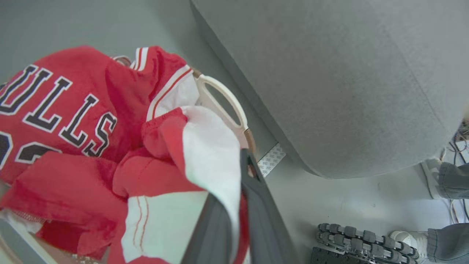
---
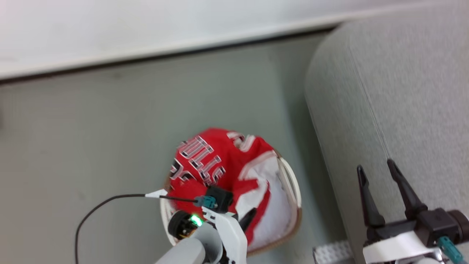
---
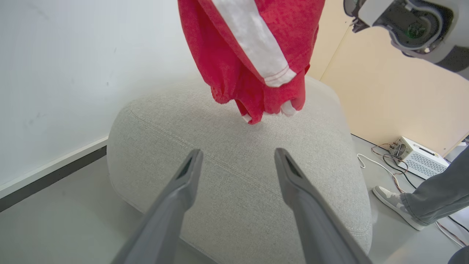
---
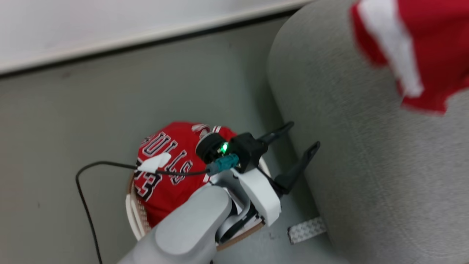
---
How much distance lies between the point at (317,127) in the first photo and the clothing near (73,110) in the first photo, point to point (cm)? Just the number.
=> 35.3
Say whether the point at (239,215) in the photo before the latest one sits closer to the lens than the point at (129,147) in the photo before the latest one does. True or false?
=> True.
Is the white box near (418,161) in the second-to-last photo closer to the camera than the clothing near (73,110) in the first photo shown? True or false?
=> False.
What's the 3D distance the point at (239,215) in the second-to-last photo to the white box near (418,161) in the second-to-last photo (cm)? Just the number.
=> 171.4
